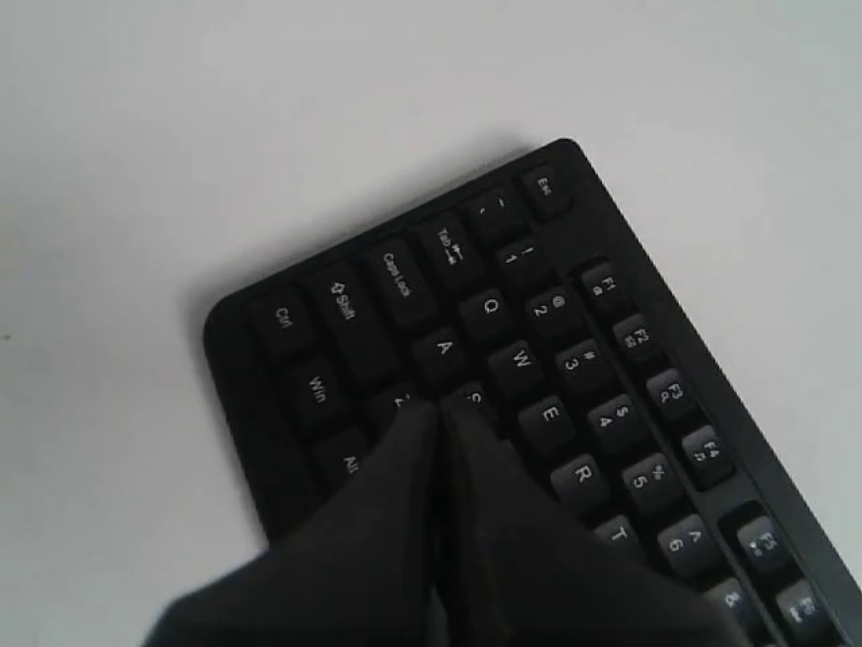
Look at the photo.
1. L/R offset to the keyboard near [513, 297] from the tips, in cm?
2.6 centimeters right or so.
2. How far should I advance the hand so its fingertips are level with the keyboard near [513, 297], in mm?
Something like 95 millimeters.
